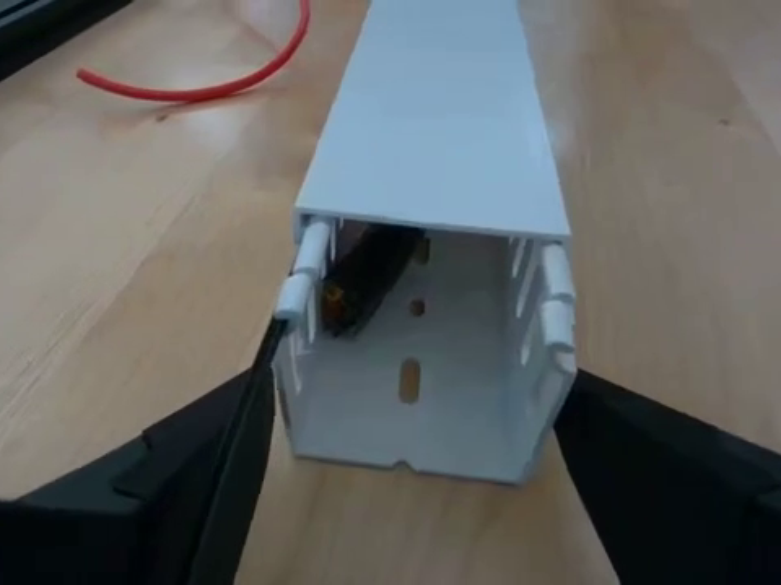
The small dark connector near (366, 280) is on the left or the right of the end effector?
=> Left.
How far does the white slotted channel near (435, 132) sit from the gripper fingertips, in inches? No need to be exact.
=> 2 inches.
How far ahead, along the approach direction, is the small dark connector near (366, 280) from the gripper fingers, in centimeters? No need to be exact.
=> 3 centimeters.
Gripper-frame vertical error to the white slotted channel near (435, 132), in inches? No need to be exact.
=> Up: 2 inches.
